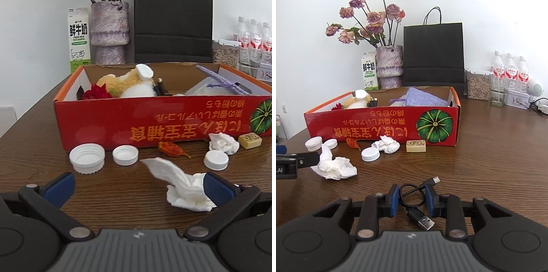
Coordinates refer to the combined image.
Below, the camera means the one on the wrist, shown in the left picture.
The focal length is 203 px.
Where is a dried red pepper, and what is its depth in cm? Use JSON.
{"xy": [172, 150], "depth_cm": 23.9}
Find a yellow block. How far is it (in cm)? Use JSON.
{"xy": [250, 141], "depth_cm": 24.9}
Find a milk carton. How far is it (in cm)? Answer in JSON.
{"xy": [78, 40], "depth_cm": 61.1}
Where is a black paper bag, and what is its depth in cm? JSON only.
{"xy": [172, 21], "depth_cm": 57.7}
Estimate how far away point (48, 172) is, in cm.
21.5
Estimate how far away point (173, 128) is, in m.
0.247
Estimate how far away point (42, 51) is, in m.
0.710
